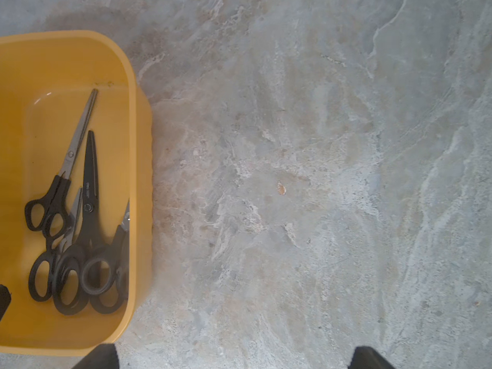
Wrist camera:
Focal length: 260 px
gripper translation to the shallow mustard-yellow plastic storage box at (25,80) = 0.209 m to the left; 0.078 m up; 0.222 m forward
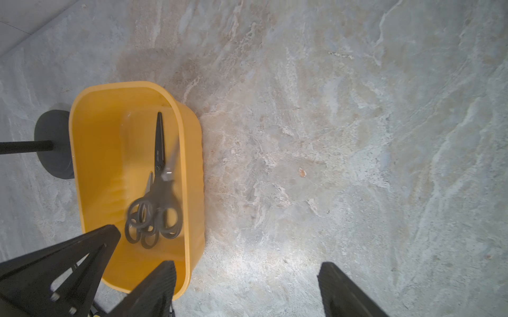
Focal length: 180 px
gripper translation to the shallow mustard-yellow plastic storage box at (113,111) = 0.193 m to the left; 0.041 m up; 0.200 m forward
